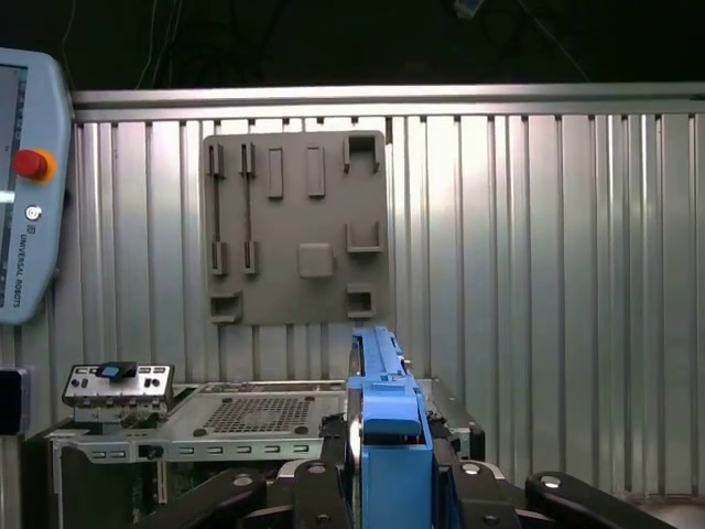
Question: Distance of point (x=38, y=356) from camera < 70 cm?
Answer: Yes.

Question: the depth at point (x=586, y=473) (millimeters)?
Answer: 512 mm.

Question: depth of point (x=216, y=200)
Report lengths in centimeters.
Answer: 48.8 cm.

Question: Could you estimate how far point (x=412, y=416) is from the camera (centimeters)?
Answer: 12.8 cm.

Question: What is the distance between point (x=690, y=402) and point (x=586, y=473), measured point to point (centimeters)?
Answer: 14.9 cm.

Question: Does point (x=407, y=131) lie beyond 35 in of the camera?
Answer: No.

